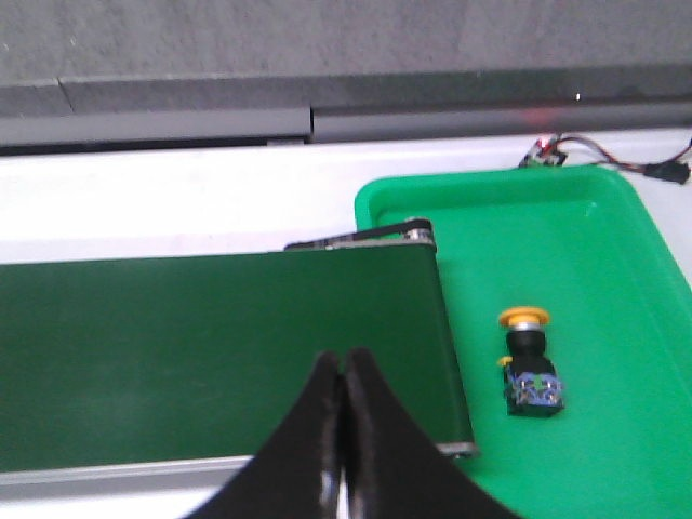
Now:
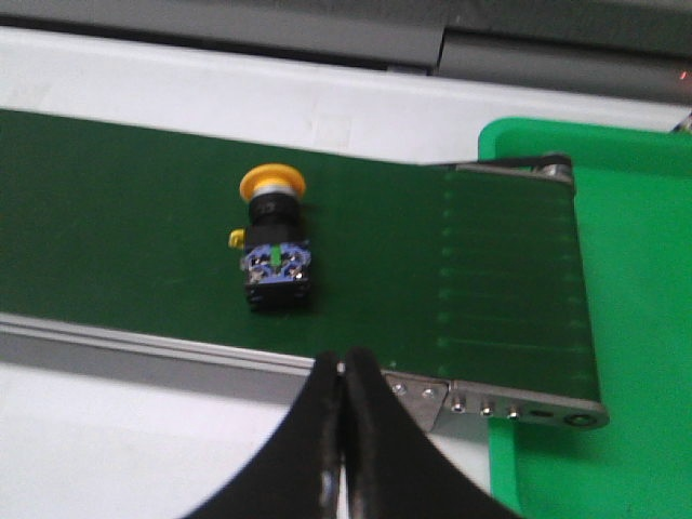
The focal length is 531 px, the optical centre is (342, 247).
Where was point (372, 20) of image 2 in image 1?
[242, 107]
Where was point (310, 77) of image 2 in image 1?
[196, 163]
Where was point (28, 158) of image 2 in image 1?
out of view
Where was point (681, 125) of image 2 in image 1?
[529, 155]
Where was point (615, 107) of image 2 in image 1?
[470, 148]
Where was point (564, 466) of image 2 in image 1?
hidden
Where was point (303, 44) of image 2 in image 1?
[183, 135]
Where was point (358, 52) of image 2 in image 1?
[236, 134]
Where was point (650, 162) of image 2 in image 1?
[503, 197]
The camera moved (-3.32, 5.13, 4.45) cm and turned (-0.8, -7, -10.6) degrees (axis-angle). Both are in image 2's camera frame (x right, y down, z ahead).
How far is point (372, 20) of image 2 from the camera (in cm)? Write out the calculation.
Match in image 1: (242, 107)
Lens distortion: small
With the camera's turn undone = (242, 107) rotated by (0.8, 7, 10.6) degrees = (335, 91)
Shift in y = 91 - 20 = 71 px
Pixels from centre = 91 - 247 = -156 px
Depth = (focal length * move down - pixels from centre * move ahead) / shift = (531 * 5.13 - (-156) * 4.45) / 71 = (2724.03 - (-694.2)) / 71 = 3418.23 / 71 = 48.1 cm
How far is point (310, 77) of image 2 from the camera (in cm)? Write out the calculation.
Match in image 1: (196, 163)
Lens distortion: small
With the camera's turn undone = (196, 163) rotated by (0.8, 7, 10.6) degrees = (281, 138)
Shift in y = 138 - 77 = 61 px
Pixels from centre = 138 - 247 = -109 px
Depth = (focal length * move down - pixels from centre * move ahead) / shift = (531 * 5.13 - (-109) * 4.45) / 61 = (2724.03 - (-485.05)) / 61 = 3209.08 / 61 = 52.6 cm
